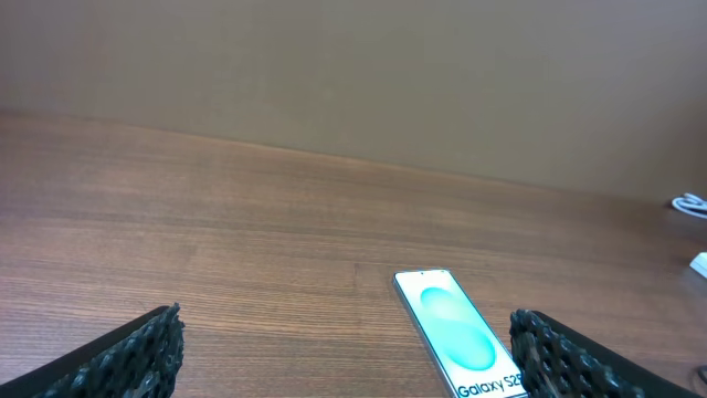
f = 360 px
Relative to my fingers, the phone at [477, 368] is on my right.
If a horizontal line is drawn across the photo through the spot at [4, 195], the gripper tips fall below it.
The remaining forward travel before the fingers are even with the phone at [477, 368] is 13.1 cm.
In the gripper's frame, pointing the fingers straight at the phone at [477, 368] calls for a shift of 10.2 cm to the right and 18.1 cm down.
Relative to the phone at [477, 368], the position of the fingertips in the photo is higher.
